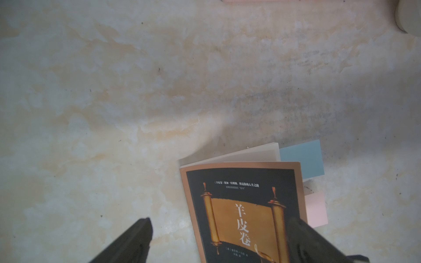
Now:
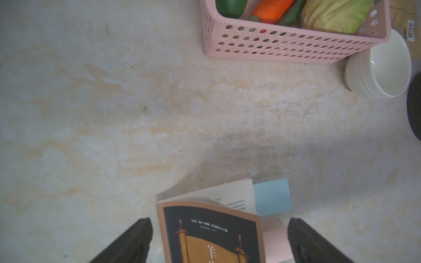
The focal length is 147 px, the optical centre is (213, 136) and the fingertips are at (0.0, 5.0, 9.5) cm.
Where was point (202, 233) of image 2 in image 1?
[229, 193]
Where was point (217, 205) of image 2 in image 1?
[245, 161]
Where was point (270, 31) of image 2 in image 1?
out of view
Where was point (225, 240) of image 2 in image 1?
[256, 195]
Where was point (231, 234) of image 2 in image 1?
[262, 188]
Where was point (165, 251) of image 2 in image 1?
[191, 214]
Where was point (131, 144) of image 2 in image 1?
[149, 109]
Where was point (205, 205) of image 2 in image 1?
[231, 165]
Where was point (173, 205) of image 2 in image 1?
[196, 169]
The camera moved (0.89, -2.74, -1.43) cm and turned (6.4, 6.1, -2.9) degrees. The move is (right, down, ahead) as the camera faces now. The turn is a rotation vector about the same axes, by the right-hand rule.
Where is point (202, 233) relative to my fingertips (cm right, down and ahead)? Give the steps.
Same point in image 1: (229, 193)
Lens distortion: small, but non-square pixels can throw off triangulation
Depth: about 17.7 cm
Right of the camera: about -1.3 cm
Down from the camera: about 11.0 cm
From the fingertips = (right, down, depth) - fingertips = (-1.3, 11.0, 17.7) - (0.0, 5.0, 9.5) = (-1.3, 6.0, 8.2) cm
Between the fingers? no
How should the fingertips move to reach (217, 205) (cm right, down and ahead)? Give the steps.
Same point in image 1: (245, 161)
Lens distortion: small, but non-square pixels can throw off triangulation
Depth: about 16.6 cm
Right of the camera: about 0.5 cm
Down from the camera: about 7.3 cm
From the fingertips = (right, down, depth) - fingertips = (0.5, 7.3, 16.6) - (0.0, 5.0, 9.5) = (0.5, 2.3, 7.1) cm
Between the fingers? no
